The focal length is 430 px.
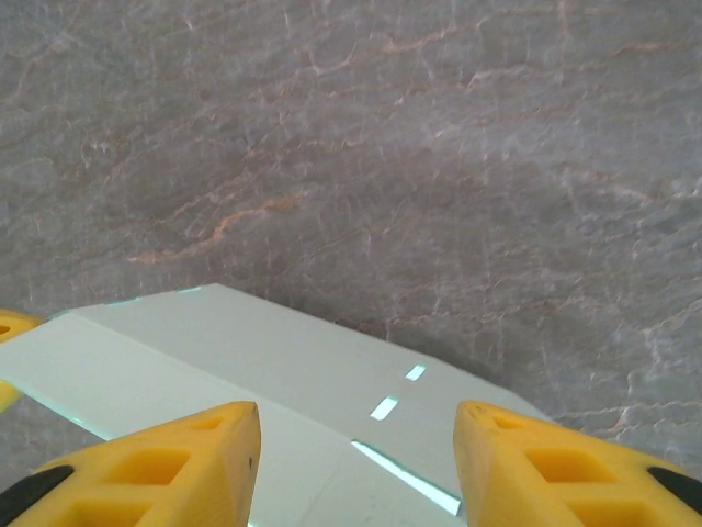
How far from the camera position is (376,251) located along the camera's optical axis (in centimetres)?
29.0

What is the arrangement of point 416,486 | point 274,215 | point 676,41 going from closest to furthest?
point 416,486
point 676,41
point 274,215

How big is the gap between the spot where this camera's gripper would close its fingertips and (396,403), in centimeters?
9.3

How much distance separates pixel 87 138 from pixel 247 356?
34.5cm

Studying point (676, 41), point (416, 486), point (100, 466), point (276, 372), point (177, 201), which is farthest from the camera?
point (177, 201)

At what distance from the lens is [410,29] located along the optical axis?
0.298 meters

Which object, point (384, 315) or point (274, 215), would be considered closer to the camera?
point (384, 315)

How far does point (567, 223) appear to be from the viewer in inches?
9.80

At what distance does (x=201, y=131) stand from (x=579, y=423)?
345mm

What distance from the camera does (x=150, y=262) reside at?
1.194 ft

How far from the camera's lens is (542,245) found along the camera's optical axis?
25.3cm

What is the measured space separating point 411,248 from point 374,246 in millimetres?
26

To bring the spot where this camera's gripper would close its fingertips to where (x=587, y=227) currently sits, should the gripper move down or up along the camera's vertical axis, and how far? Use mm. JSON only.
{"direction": "up", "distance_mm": 54}

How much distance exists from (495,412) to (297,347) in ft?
0.486

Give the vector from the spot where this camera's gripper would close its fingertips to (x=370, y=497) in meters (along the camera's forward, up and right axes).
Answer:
(0.033, -0.035, 0.004)

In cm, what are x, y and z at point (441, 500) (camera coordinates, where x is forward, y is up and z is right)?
(12.6, -7.1, 2.6)

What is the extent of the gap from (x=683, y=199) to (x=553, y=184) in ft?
0.215

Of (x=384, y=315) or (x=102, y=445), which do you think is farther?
(x=384, y=315)

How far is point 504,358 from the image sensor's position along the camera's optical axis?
254mm

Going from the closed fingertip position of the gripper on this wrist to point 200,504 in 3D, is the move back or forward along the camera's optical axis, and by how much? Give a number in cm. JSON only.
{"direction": "back", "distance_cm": 3.2}

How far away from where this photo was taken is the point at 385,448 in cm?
14.5

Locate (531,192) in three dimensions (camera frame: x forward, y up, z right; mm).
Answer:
(258, 41, 106)

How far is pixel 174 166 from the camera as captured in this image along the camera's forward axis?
365 millimetres

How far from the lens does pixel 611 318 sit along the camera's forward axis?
0.236 m

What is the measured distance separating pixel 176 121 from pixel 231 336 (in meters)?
0.243

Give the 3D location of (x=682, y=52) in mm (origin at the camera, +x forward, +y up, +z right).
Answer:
(237, 115, 182)

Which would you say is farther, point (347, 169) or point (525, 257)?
point (347, 169)
